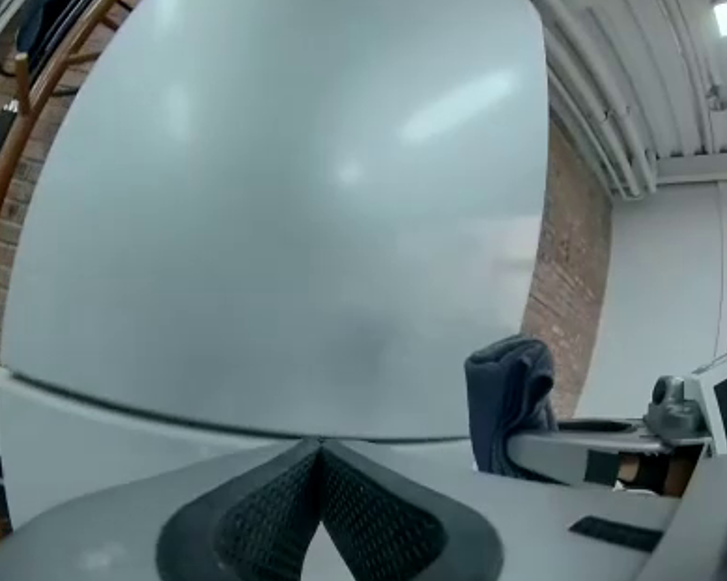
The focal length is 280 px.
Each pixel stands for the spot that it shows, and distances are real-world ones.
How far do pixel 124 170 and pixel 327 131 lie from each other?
145mm

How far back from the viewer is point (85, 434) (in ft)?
0.39

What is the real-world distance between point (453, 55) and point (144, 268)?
372mm

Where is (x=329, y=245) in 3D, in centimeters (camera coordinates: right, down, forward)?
(-2.4, -3.3, 20.6)

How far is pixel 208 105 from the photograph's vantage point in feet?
0.50

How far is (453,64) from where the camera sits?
0.891 ft

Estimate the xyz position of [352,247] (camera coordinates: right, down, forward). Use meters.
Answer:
(-0.008, -0.033, 0.216)

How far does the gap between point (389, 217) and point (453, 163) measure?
104 mm

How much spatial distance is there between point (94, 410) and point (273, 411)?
12.5 centimetres

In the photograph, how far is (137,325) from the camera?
0.14 meters

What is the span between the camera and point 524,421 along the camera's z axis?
17.3cm

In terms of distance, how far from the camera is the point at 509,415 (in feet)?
0.57

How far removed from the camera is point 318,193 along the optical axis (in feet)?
0.65

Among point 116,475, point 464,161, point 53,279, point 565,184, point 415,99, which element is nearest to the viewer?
point 53,279

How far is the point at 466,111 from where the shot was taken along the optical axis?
28.3cm

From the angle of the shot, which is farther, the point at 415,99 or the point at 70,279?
the point at 415,99

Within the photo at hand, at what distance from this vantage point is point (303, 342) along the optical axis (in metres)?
0.20

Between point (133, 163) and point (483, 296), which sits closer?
point (133, 163)

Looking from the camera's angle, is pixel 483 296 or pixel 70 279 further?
pixel 483 296

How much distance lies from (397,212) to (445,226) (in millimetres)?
61

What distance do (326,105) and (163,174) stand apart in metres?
0.13

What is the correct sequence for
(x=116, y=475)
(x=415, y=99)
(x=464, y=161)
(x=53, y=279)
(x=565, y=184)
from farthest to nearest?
1. (x=565, y=184)
2. (x=464, y=161)
3. (x=415, y=99)
4. (x=116, y=475)
5. (x=53, y=279)

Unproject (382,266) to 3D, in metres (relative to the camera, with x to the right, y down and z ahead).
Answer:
(0.015, -0.020, 0.232)
